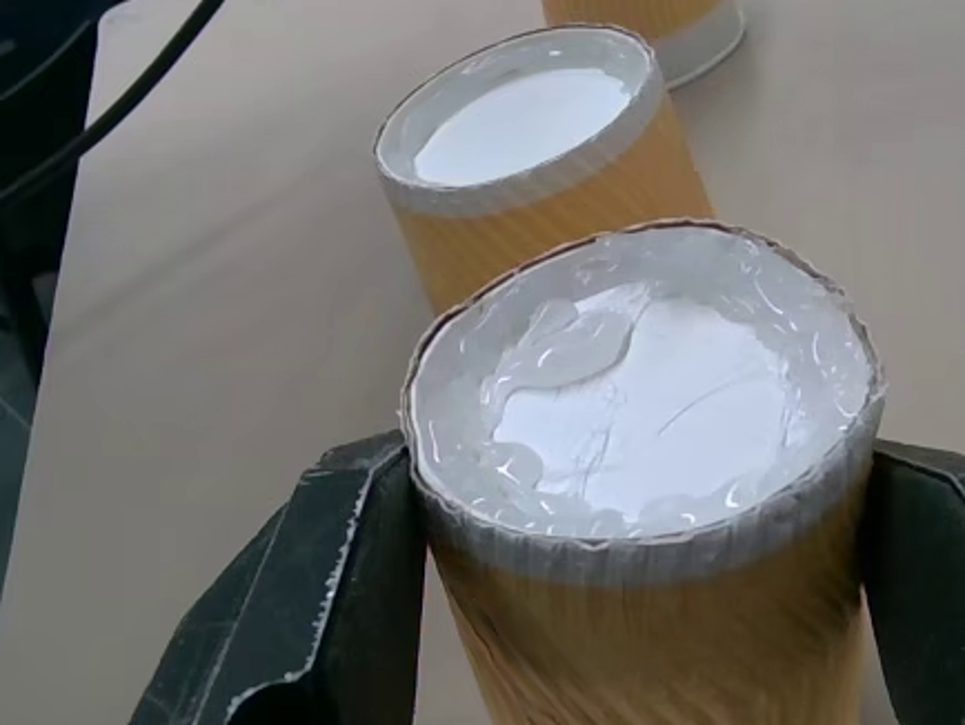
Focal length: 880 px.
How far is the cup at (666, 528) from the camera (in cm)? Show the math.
True span ~ 4.3 cm
Endpoints: (430, 525), (855, 532)
Apparent span = sqrt((855 - 430)**2 + (532 - 525)**2) = 425 px
Depth = focal length * true span / apparent span = 880 * 4.3 / 425 = 8.9 cm
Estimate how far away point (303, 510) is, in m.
0.077
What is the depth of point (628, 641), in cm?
8.3
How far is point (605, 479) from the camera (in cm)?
8.5
